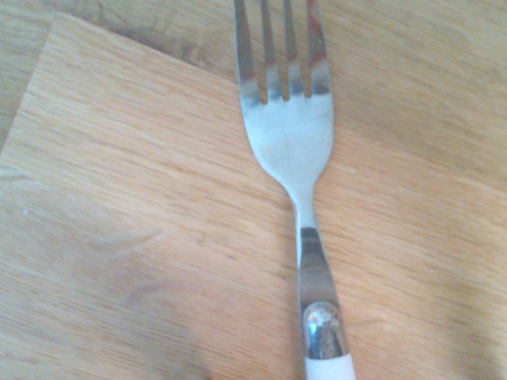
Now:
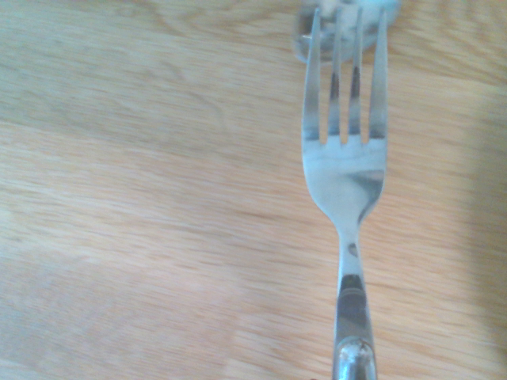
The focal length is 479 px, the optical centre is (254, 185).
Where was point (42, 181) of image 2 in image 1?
[324, 198]
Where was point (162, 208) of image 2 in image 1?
[495, 271]
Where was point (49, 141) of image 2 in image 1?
[344, 142]
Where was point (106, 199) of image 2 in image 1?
[415, 243]
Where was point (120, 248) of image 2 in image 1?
[423, 315]
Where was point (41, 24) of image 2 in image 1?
out of view
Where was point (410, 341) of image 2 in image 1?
out of view
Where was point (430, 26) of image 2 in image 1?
out of view
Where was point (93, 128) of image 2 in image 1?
[413, 137]
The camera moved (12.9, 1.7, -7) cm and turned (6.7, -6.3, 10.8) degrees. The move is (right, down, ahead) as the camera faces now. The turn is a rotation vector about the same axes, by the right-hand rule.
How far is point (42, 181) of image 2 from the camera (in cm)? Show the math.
Same point in image 1: (324, 198)
Lens distortion: small
With the camera's turn undone = (324, 198) rotated by (-6.7, 6.3, -10.8) degrees = (386, 236)
Parallax in x = 386 - 42 = 344 px
Pixels from centre = 386 - 254 = 132 px
Depth = (focal length * move right - pixels from centre * move ahead) / parallax = (479 * 12.9 - 132 * (-7)) / 344 = (6179.1 - (-924)) / 344 = 7103.1 / 344 = 20.6 cm
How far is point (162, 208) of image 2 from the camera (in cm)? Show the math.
Same point in image 1: (495, 271)
Lens distortion: small
With the camera's turn undone = (495, 271) rotated by (-6.7, 6.3, -10.8) degrees = (591, 281)
Parallax in x = 591 - 162 = 429 px
Pixels from centre = 591 - 254 = 337 px
Depth = (focal length * move right - pixels from centre * move ahead) / parallax = (479 * 12.9 - 337 * (-7)) / 429 = (6179.1 - (-2359)) / 429 = 8538.1 / 429 = 19.9 cm
